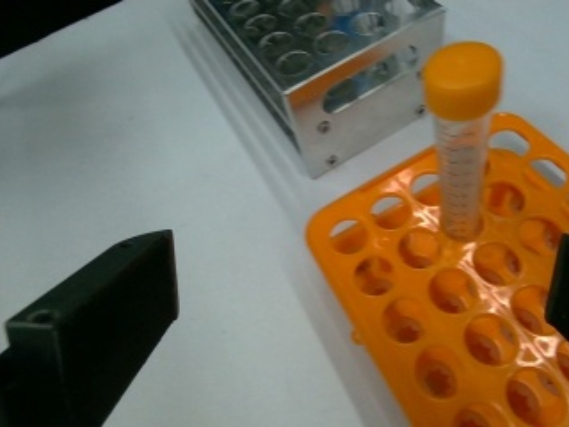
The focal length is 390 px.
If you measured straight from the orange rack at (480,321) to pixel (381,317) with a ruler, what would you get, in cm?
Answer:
approx. 3.8 cm
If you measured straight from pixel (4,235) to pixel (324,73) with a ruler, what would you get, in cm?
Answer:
approx. 26.9 cm
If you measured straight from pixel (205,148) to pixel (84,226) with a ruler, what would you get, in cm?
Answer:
approx. 10.3 cm
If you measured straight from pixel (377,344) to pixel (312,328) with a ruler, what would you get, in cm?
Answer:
approx. 6.4 cm
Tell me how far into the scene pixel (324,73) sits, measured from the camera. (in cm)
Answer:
approx. 19.8 cm
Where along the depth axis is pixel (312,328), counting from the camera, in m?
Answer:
approx. 0.207 m
